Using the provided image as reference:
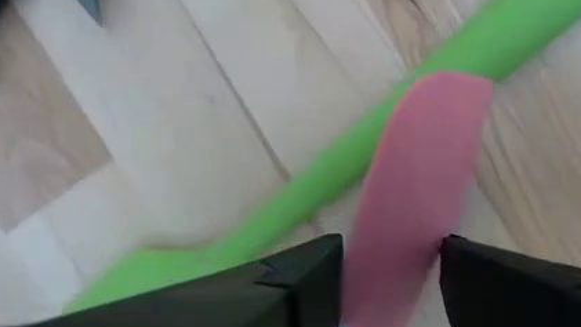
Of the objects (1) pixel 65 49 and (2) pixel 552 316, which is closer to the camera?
(2) pixel 552 316

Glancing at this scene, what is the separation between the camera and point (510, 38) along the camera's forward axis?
0.352ft

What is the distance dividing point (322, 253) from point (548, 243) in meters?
0.072

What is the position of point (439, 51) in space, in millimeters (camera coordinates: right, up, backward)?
(39, 29, -115)

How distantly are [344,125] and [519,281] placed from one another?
0.071 metres

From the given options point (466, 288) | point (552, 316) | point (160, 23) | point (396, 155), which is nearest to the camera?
point (552, 316)

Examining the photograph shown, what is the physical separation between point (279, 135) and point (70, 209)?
7.2cm

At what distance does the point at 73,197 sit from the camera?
0.150 meters

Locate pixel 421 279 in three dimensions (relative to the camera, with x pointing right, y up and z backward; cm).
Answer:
(3.5, -3.1, -11.7)

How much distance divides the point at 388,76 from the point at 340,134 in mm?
21

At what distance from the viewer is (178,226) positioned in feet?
0.467

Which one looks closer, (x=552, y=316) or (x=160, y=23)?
(x=552, y=316)

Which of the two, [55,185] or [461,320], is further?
[55,185]

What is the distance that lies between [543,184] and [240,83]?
0.089 meters

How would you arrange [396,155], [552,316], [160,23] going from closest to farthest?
[552,316]
[396,155]
[160,23]

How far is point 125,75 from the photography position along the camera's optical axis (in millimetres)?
142

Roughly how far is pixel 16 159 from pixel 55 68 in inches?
1.27

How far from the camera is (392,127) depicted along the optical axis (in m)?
0.109

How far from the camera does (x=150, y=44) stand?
0.455ft

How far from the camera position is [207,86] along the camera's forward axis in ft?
0.445

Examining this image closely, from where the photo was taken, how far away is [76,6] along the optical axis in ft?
0.470

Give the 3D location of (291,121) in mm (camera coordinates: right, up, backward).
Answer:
(1, 12, -130)

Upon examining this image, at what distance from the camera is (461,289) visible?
9.0cm
